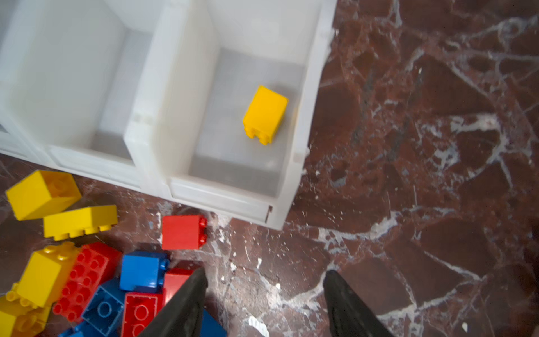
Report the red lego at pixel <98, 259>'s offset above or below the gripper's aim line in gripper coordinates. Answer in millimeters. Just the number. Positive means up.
-73
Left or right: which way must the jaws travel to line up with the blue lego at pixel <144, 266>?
left
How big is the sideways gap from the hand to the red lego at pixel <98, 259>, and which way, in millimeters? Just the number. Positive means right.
-162
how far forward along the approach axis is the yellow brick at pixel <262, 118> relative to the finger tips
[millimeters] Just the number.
121
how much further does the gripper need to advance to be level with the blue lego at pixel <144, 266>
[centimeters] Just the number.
7.1
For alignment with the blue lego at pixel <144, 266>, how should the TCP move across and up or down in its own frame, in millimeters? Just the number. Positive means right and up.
[-117, -82]
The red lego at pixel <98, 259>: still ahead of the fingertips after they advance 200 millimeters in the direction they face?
Nope
